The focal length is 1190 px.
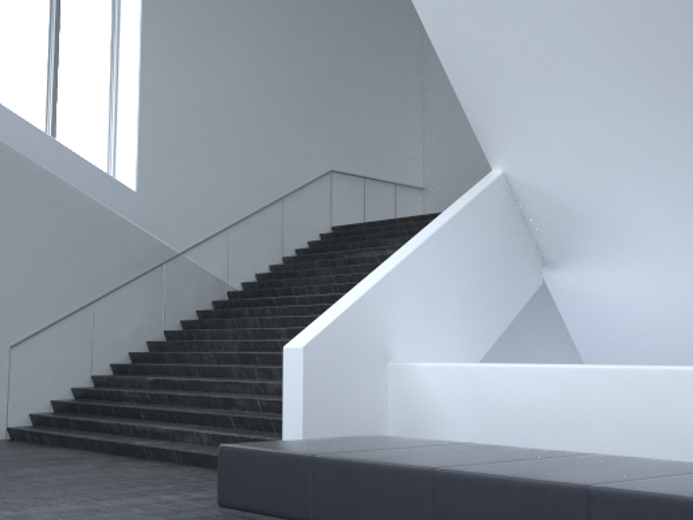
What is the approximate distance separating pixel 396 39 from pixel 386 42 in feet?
1.46

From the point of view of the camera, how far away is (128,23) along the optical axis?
19.4 m

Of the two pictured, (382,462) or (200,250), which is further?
(200,250)

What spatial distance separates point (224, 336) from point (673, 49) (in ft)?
28.1

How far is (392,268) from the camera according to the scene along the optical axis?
1343 centimetres

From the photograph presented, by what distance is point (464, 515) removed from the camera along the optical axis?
22.1 feet

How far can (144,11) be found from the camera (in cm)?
1929

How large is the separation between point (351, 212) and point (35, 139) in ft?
25.9

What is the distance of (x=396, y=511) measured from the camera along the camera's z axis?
7183 millimetres

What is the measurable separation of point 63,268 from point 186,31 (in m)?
4.82

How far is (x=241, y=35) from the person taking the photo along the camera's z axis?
2122 centimetres

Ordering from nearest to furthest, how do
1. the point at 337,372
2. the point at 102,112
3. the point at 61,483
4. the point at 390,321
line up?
the point at 61,483 < the point at 337,372 < the point at 390,321 < the point at 102,112

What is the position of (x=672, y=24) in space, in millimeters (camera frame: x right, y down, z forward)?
(3275, -2358, 11765)

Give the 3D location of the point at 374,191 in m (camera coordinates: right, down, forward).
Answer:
(0.57, -1.41, 24.44)

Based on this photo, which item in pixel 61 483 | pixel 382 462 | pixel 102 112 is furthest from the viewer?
pixel 102 112

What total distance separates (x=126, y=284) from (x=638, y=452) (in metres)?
10.3

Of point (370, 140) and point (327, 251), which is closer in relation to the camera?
point (327, 251)

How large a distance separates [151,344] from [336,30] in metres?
8.03

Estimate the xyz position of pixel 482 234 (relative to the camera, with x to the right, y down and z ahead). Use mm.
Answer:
(1826, -345, 15939)

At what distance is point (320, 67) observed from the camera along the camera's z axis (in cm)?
2311

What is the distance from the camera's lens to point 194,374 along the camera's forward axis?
653 inches

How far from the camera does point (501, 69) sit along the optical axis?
1459 cm

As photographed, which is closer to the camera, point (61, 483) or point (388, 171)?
point (61, 483)
